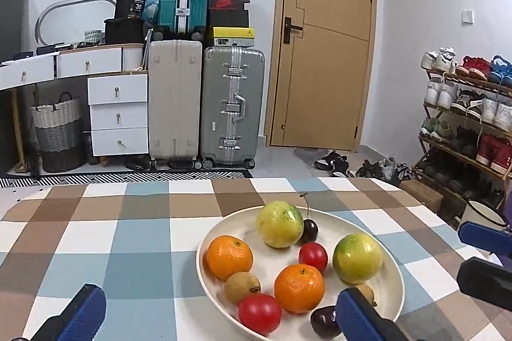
- Hey, quick one: which is bigger in the real world, the red tomato at pixel (x=258, y=311) or the green-yellow fruit at pixel (x=278, y=220)?
- The green-yellow fruit.
- Given the location of the green-yellow fruit at pixel (x=278, y=220), what camera-frame translation (left/right, up/down, forward/back) would bring the plate at pixel (x=294, y=336) to it? Use centimeters.
- Left by 0.1cm / up by 11.2cm / forward by 9.3cm.
- To get to the red tomato at pixel (x=258, y=311), what vertical direction in the photo does the green-yellow fruit at pixel (x=278, y=220) need to move in?
- Down.
- Toward the small brown fruit at pixel (x=241, y=285), how far does the green-yellow fruit at pixel (x=278, y=220) need to go in each camera direction: left/right, up/down, forward/back? Use centimeters.
- Left by 5.2cm / down by 6.2cm / back by 7.3cm.
